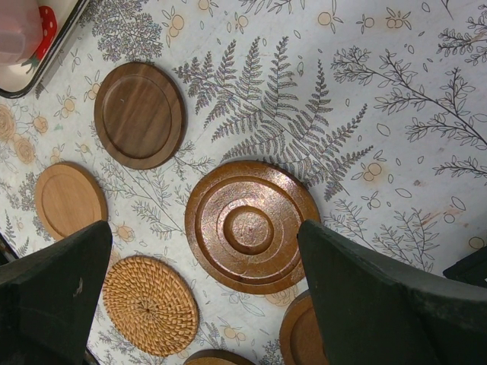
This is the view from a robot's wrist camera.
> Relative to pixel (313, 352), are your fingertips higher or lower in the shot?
In the shot, the fingertips appear higher than pixel (313, 352).
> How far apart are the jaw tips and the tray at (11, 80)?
Around 28.4 cm, I'd say.
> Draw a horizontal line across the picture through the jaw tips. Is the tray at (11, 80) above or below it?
In the picture, the tray at (11, 80) is above the jaw tips.
